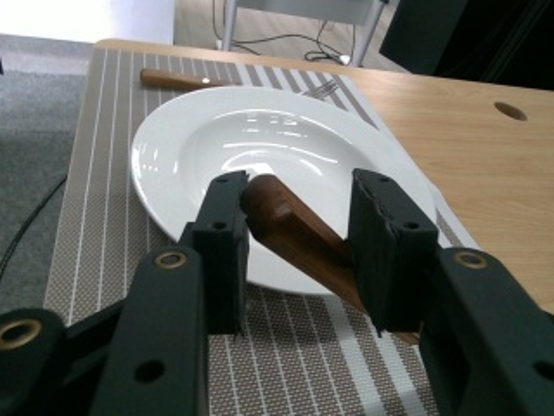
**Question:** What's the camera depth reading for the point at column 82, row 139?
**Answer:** 11.2 inches.

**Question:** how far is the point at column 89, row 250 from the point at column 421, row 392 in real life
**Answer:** 8.0 inches.

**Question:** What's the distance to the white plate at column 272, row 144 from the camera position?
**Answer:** 12.5 inches.

